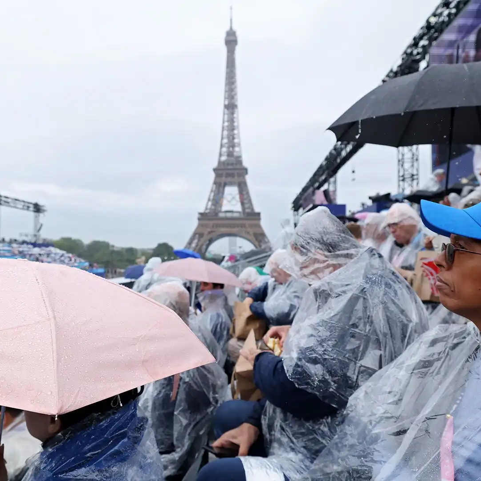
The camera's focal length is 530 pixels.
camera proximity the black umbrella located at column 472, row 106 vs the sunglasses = The sunglasses.
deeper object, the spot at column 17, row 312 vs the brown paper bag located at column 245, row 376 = The brown paper bag located at column 245, row 376.
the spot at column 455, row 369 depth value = 902 mm.
